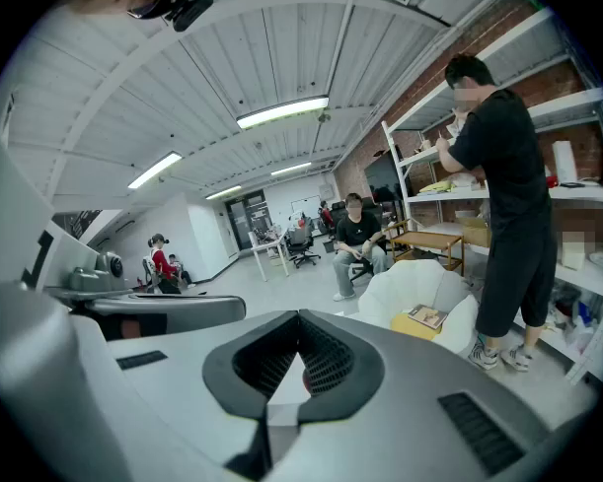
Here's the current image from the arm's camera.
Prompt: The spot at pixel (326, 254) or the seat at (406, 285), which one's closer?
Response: seat at (406, 285)

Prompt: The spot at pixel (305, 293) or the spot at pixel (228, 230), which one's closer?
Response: spot at pixel (305, 293)

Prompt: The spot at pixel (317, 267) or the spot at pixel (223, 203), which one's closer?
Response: spot at pixel (317, 267)

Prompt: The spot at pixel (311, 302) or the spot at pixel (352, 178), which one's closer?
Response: spot at pixel (311, 302)

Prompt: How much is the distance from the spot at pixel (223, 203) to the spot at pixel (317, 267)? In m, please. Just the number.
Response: 4.49

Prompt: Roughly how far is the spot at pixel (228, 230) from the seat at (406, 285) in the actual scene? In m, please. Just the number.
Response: 5.85

